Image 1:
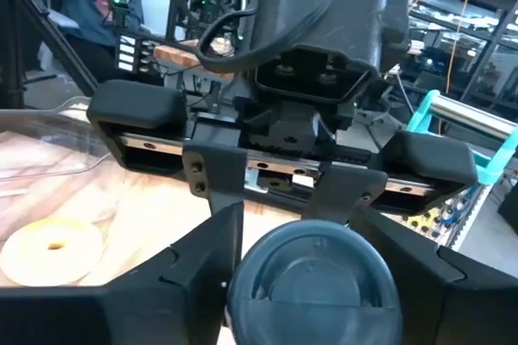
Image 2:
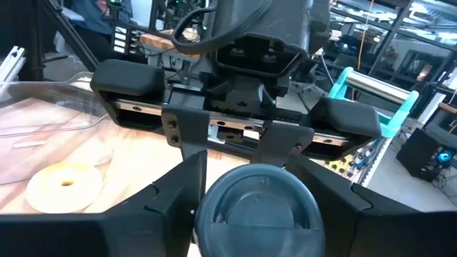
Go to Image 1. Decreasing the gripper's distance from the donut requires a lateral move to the left.
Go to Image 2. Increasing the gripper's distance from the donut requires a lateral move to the right.
